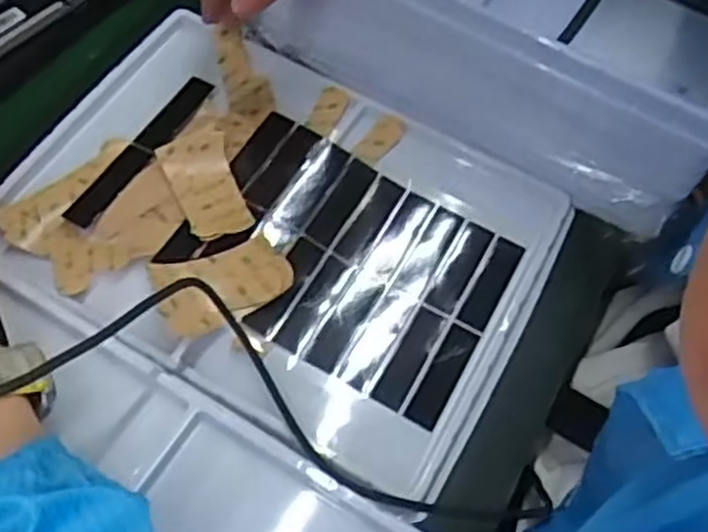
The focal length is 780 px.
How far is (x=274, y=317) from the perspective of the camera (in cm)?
46.7

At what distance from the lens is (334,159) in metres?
0.53

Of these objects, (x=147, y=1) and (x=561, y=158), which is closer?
(x=561, y=158)

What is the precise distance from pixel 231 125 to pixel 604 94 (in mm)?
240

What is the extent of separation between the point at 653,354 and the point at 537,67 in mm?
216

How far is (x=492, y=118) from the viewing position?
519mm

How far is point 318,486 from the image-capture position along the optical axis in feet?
1.30

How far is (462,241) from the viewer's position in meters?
0.51

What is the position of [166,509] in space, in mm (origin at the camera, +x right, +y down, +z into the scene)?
(-93, 121, 389)

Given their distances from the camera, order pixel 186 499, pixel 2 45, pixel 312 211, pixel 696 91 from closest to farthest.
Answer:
pixel 186 499
pixel 696 91
pixel 312 211
pixel 2 45

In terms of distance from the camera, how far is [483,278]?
50.0cm

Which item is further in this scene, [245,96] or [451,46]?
[245,96]

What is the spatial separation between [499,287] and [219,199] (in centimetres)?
18.6

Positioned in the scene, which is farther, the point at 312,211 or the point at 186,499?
the point at 312,211

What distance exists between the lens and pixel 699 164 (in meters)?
0.45

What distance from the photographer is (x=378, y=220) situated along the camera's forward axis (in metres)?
0.51

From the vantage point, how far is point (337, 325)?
47.3cm

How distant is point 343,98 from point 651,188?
21.3cm

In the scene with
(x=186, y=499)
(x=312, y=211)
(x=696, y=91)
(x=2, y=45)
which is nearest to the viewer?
(x=186, y=499)

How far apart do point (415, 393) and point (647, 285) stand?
0.768 ft

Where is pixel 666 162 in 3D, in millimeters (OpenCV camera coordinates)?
(184, -61, 465)

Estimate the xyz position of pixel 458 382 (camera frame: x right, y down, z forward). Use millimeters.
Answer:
(62, 69, 465)

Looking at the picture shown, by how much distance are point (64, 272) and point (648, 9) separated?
391 mm
